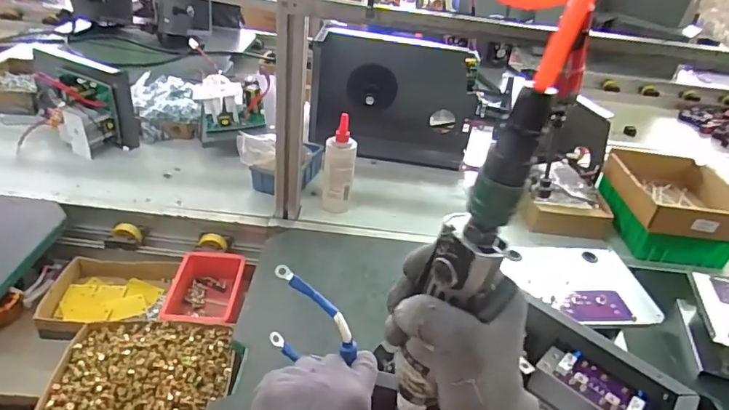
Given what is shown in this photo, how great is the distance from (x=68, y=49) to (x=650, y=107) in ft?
6.039

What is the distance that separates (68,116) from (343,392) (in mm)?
882

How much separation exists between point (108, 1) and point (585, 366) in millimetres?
1682

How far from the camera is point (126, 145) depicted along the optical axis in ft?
3.291

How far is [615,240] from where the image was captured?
907 millimetres

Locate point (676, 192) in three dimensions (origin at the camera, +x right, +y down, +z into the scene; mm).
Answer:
(576, -23, 924)

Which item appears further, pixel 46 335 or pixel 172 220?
pixel 172 220

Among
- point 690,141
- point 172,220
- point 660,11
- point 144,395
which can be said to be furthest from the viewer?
point 660,11

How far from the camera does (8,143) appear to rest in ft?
3.305

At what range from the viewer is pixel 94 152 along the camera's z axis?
38.48 inches

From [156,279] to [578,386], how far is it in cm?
64.3

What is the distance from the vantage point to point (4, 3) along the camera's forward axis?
1797 millimetres

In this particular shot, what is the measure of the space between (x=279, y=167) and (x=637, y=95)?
1.440 m

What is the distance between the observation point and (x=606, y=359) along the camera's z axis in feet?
1.645

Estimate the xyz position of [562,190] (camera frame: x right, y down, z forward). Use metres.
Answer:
(0.363, -0.027, 0.917)

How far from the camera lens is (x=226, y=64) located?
58.25 inches

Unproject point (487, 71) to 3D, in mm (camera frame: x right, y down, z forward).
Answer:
(413, -448, 1680)

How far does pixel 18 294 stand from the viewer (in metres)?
0.732

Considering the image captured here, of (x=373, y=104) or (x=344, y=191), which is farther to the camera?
(x=373, y=104)

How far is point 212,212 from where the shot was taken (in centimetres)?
86.5

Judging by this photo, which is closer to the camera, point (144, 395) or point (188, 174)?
point (144, 395)

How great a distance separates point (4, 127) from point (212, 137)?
449mm

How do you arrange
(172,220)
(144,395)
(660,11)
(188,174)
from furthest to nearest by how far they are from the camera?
(660,11)
(188,174)
(172,220)
(144,395)
